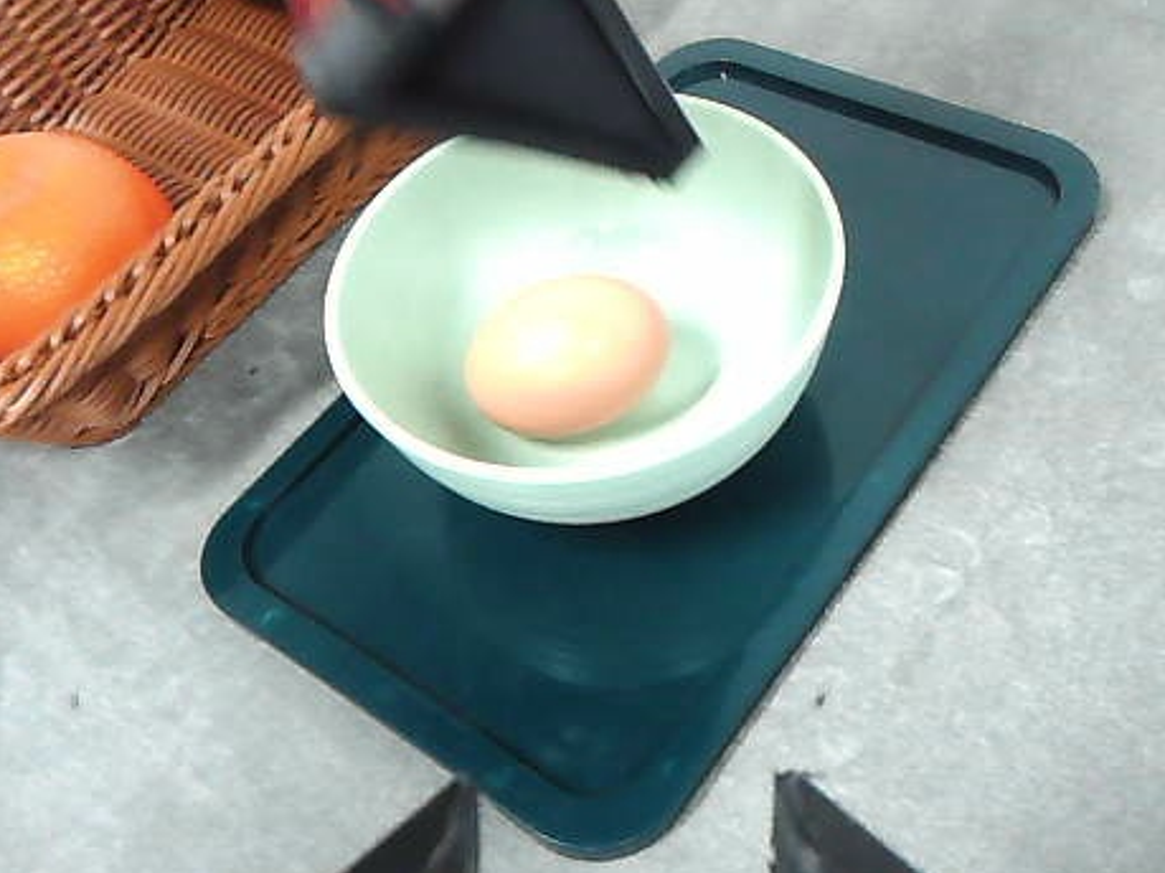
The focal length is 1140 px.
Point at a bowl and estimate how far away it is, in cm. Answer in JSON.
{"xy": [737, 244], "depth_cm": 32.6}
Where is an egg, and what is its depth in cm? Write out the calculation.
Location: (567, 354)
Edge pixels: (474, 402), (658, 310)
Span in pixels = √((658 - 474)² + (402 - 310)²) = 206 px
True span ≈ 5.7 cm
Depth = focal length · true span / span in pixels = 1140 · 5.7 / 206 = 31.5 cm
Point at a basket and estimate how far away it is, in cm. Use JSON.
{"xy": [87, 34], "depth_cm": 44.6}
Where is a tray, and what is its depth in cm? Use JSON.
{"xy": [579, 668], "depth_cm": 30.1}
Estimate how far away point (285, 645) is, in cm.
31.4
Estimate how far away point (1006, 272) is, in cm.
34.7
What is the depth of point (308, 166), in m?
0.346
